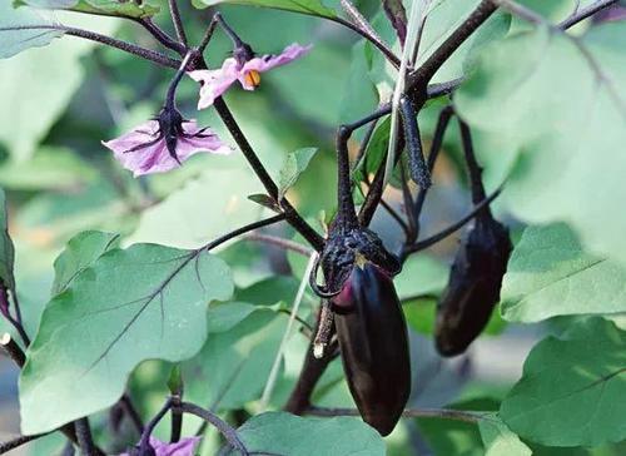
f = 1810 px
<question>What's the smaller purple eggplant at (472,286)'s width?</question>
<answer>25 mm.</answer>
<question>Which is the more distant of the green leaf at (115,330) and the smaller purple eggplant at (472,286)?</question>
<answer>The smaller purple eggplant.</answer>
<question>I'd like to know the distance between the thin twig at (406,414) and the large purple eggplant at (373,346).</question>
<answer>139 mm.</answer>
<question>the depth at the purple flower at (163,144)?</question>
<answer>721 mm.</answer>
<question>What is the distance between the smaller purple eggplant at (472,286) and the flower stem at (267,177), measured point to point?</question>
<answer>181 mm.</answer>
<question>Depth-wise, which is further back, the thin twig at (406,414) or the large purple eggplant at (373,346)?</question>
<answer>The thin twig.</answer>
<question>Tell me the distance from the viewpoint to the flower stem at (267,177).</question>
<answer>714 mm.</answer>
<question>The green leaf at (115,330) is how far from the purple flower at (163,144)?</question>
<answer>82 mm.</answer>
